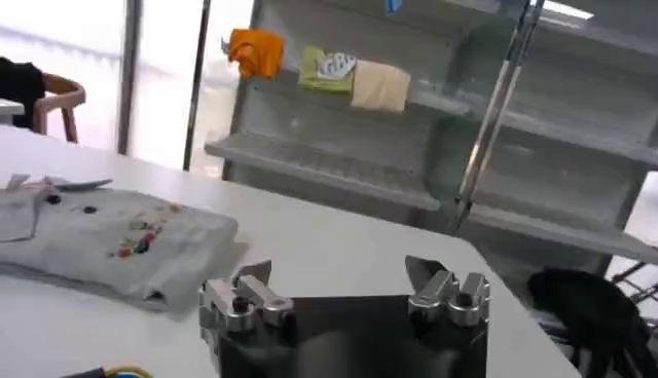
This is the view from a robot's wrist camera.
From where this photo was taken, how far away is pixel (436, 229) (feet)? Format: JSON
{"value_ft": 4.2}
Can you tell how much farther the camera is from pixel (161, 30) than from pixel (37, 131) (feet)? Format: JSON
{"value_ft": 1.3}
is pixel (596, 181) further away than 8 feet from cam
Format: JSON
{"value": false}
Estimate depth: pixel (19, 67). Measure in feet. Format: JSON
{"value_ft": 5.3}
